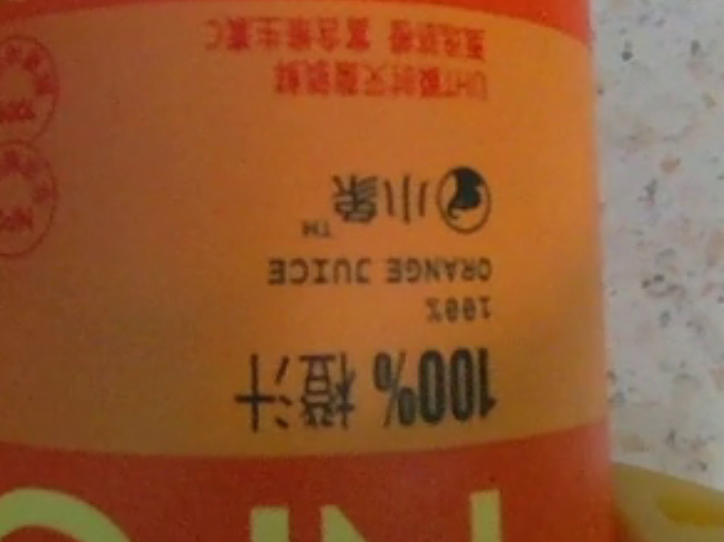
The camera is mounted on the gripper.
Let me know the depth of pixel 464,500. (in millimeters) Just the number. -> 73
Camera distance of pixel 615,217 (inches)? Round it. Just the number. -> 5
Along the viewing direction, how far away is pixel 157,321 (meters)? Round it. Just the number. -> 0.07
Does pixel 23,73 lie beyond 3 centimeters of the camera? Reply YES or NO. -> YES
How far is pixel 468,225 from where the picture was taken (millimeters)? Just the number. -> 74
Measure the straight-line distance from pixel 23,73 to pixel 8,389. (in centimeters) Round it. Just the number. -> 2
